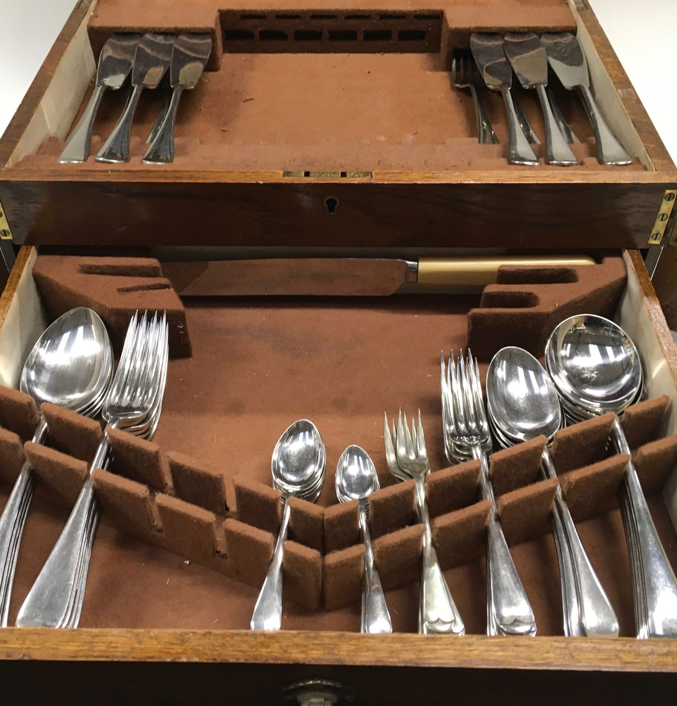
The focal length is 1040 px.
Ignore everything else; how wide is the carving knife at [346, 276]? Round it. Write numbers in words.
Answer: two centimetres
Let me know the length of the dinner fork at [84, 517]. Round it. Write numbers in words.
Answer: eighteen centimetres
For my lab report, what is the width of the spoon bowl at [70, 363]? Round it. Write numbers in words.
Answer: five centimetres
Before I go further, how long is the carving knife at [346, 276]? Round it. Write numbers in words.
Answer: twenty-seven centimetres
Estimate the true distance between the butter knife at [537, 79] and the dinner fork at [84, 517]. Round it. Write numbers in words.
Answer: forty-four centimetres
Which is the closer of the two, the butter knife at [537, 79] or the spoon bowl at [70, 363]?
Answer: the spoon bowl
